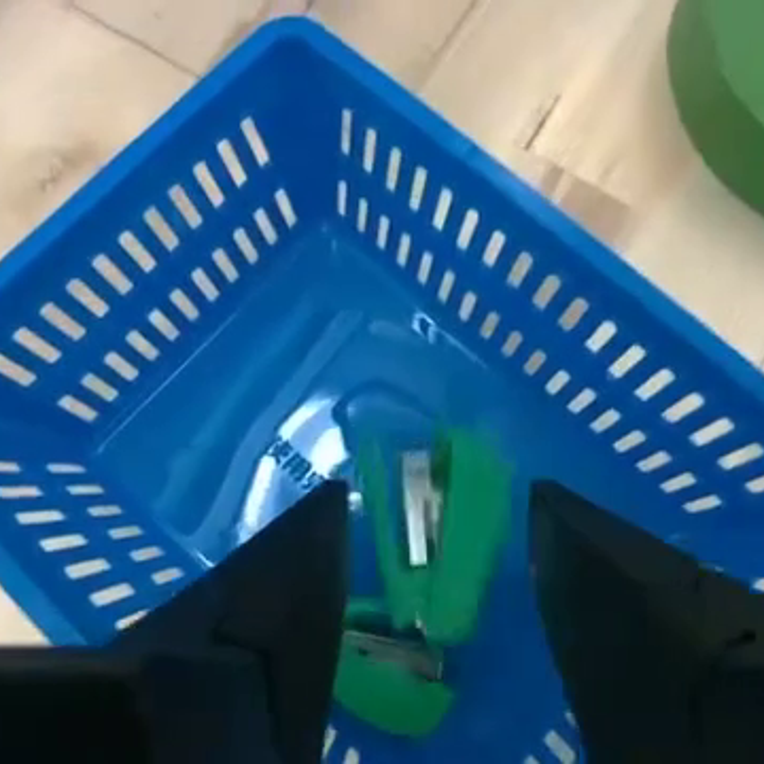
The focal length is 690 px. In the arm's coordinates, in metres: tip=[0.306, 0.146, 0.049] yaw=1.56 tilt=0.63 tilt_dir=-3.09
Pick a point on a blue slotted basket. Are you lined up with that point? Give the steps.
Blue slotted basket: pixel (122, 363)
Going straight down, the gripper lands at: (434, 535)
Error right in the picture ≈ -0.072 m
Error up in the picture ≈ 0.039 m
Picture right, in the arm's axes = (cos(yaw), sin(yaw)) = (cos(1.56), sin(1.56)) = (0.011, 1.000)
Picture up, in the arm's axes = (-sin(yaw), cos(yaw)) = (-1.000, 0.011)
Move = error right · picture right + error up · picture up = -0.072 · (0.011, 1.000) + 0.039 · (-1.000, 0.011) = (-0.040, -0.072) m
New position = tip + move = (0.306, 0.146) + (-0.040, -0.072) = (0.266, 0.074) m
Length of the move = √((-0.040)² + (-0.072)²) = 0.082 m
Lined up (within 0.02 m)? 0.082 ≥ 0.02, so no
